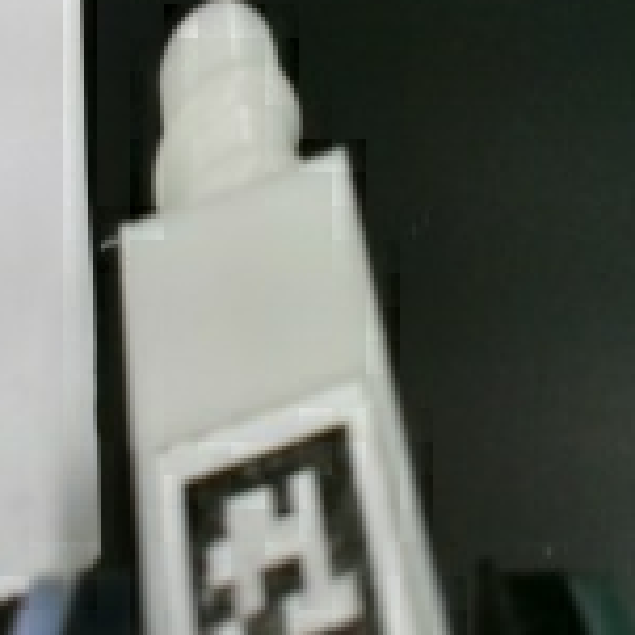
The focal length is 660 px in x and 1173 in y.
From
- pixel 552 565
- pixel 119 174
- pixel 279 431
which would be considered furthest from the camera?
pixel 119 174

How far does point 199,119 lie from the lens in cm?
9.4

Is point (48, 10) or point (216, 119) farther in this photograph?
point (48, 10)

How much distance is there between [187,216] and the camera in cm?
8.2

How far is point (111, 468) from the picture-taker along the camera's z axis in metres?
0.108

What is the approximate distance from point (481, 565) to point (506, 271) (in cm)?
3.1

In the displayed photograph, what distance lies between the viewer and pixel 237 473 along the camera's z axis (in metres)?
0.073

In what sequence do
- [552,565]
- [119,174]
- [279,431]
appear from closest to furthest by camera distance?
[279,431]
[552,565]
[119,174]

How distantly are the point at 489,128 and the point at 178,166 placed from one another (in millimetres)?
64

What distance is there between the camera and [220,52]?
0.099 meters

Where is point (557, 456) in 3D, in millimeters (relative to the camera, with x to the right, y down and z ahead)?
(38, 12, 109)

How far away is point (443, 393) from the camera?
4.40 inches

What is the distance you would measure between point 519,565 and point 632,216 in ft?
0.147

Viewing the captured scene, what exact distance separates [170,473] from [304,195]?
0.025 meters

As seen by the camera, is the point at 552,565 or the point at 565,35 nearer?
the point at 552,565

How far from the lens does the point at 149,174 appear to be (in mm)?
126

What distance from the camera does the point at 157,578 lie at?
0.230ft

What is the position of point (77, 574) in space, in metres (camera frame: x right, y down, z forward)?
(-0.037, 0.022, 0.102)

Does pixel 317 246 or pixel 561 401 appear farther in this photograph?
pixel 561 401

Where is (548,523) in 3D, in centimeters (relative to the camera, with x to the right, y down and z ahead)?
(3.5, 1.8, 10.5)

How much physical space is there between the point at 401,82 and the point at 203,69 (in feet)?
0.159

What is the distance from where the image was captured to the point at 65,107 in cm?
13.1
